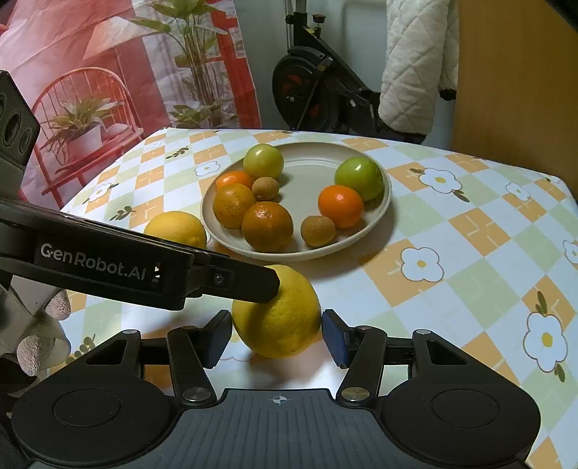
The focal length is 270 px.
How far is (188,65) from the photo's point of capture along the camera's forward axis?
2.629 feet

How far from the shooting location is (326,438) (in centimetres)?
4.3

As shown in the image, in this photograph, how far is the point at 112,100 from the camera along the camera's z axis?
0.714 m

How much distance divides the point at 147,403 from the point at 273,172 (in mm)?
278

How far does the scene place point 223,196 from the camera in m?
0.252

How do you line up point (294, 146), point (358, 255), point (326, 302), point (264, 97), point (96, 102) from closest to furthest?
point (326, 302) → point (358, 255) → point (294, 146) → point (96, 102) → point (264, 97)

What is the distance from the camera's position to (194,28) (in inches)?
28.00

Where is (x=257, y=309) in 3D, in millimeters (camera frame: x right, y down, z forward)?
(-10, 29, 133)

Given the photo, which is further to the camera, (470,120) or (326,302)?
(470,120)

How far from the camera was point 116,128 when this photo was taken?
78.8cm

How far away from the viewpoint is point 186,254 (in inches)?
3.25

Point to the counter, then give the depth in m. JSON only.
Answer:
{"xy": [470, 259], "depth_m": 0.197}

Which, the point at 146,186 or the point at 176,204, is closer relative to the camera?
the point at 176,204

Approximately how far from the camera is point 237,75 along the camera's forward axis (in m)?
0.932

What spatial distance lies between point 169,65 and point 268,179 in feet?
2.858

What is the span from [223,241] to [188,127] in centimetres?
93.3

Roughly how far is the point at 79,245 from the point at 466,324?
0.751 feet

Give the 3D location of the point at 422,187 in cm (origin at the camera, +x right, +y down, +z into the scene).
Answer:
(16.8, -7.6, 27.4)
